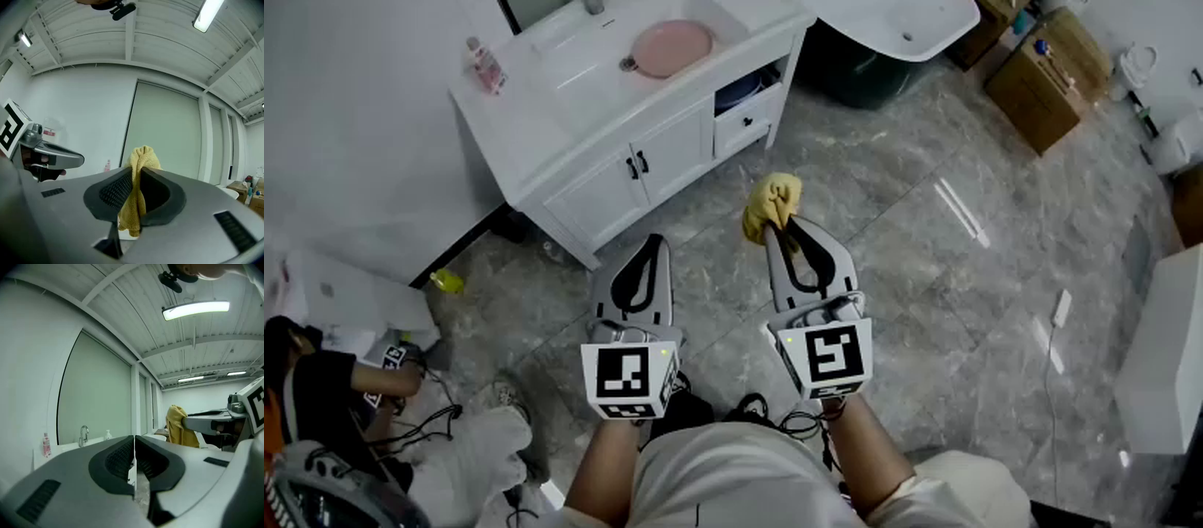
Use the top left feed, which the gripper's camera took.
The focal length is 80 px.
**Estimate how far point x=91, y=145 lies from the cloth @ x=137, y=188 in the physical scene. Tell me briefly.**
Looks like 45.6 in.

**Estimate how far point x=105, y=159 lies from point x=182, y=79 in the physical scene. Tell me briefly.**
Looks like 88.6 in.

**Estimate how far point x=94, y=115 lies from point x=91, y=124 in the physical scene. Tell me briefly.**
Looks like 5.8 in.

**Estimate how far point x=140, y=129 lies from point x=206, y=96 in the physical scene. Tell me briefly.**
Looks like 73.8 in.

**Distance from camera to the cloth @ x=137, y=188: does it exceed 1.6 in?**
yes

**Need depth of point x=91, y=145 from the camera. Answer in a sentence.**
It's about 42.7 in away.

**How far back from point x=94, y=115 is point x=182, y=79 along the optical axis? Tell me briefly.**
Approximately 7.9 in.

